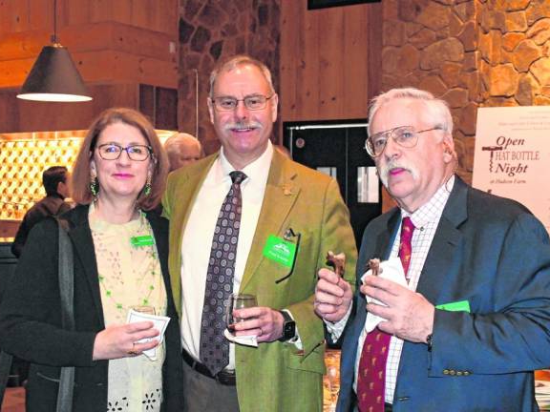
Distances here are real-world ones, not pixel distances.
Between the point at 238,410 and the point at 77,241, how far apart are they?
85cm

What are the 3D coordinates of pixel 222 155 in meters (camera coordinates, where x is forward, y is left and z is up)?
(3.12, 0.21, 0.21)

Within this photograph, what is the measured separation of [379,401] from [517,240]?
0.63 metres

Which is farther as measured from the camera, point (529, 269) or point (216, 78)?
point (216, 78)

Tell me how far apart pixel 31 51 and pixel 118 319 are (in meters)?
8.48

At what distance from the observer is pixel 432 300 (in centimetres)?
220

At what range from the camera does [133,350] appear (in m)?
2.44

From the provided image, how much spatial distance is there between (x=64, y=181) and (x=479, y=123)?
13.2ft

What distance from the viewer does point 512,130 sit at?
6.58 metres

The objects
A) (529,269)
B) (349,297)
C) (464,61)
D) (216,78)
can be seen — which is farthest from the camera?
(464,61)

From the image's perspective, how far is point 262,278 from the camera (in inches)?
110

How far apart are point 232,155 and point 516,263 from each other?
1.30 meters

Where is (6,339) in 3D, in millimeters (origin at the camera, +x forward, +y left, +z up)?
(2575, 912, -455)

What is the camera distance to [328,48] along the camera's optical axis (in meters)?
9.26

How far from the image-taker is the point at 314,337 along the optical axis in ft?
9.16

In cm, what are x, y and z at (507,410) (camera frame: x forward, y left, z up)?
(215, -66, -58)

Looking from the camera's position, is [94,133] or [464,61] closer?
[94,133]

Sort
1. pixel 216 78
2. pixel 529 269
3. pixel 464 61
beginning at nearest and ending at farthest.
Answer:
pixel 529 269, pixel 216 78, pixel 464 61

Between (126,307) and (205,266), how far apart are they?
354 mm

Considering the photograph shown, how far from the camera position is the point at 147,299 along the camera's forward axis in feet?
8.95

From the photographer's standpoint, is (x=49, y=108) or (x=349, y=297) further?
(x=49, y=108)

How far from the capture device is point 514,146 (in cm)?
656

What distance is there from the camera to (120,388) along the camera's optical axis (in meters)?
2.64
